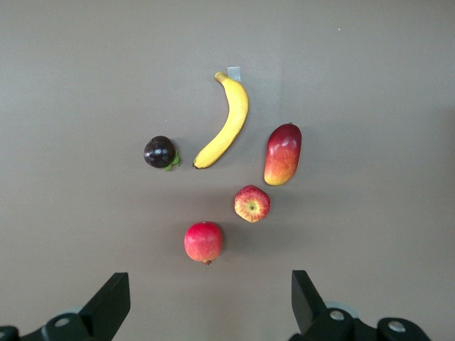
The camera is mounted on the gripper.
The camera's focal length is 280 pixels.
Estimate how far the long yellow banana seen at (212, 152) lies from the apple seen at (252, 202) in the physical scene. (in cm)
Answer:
Around 12.1 cm.
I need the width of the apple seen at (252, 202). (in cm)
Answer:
Around 6.9 cm.
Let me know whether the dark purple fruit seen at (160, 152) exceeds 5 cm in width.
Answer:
Yes.
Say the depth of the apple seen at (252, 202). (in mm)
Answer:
Around 518 mm.
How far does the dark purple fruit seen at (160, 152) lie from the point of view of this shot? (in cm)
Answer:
Around 51.8 cm.
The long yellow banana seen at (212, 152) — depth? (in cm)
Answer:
Around 52.9 cm.
